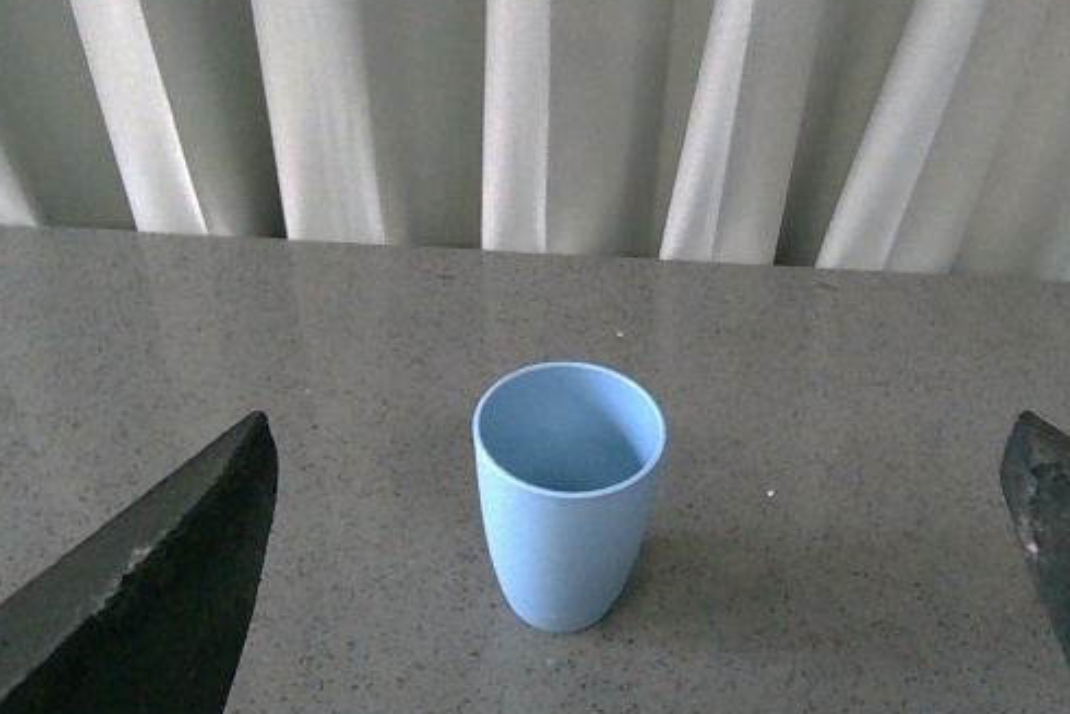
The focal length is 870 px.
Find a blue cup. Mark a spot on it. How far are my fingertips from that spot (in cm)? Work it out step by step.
Where the fingertips would meet: at (625, 445), depth ~ 10.2 cm
Blue cup: at (566, 496), depth ~ 32.3 cm
Forward = object depth - fingertip depth = 32.3 - 10.2 = 22.1 cm
Right of the fingertips ~ -0.2 cm
Down from the fingertips ~ 6.6 cm
Total distance = sqrt(forward**2 + right**2 + down**2) = sqrt(22.1**2 + (-0.2)**2 + 6.6**2) = 23.1 cm
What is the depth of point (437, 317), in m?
0.59
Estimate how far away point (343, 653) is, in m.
0.38
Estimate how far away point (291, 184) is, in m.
0.65
